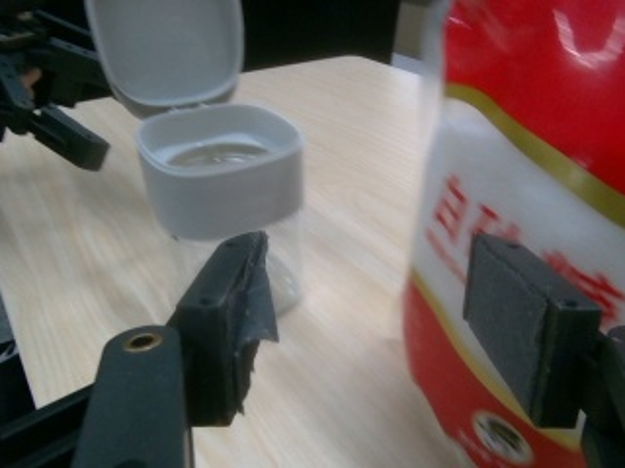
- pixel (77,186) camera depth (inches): 15
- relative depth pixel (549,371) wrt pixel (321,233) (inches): -10
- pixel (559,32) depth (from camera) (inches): 4
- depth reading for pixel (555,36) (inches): 4
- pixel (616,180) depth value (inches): 4
